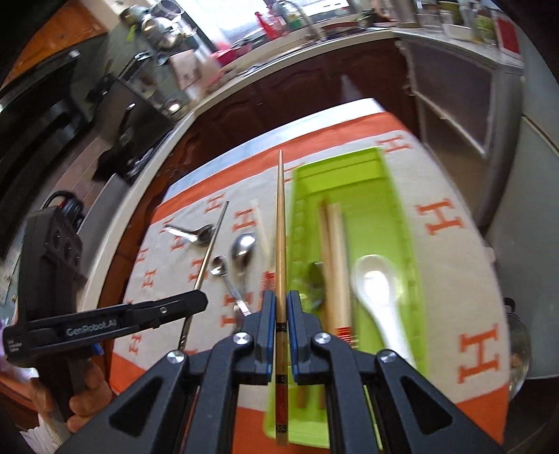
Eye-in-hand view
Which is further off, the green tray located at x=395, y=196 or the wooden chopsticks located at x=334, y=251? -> the wooden chopsticks
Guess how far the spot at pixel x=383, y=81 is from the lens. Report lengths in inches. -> 28 in
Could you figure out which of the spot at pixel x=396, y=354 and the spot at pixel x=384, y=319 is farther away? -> the spot at pixel x=384, y=319
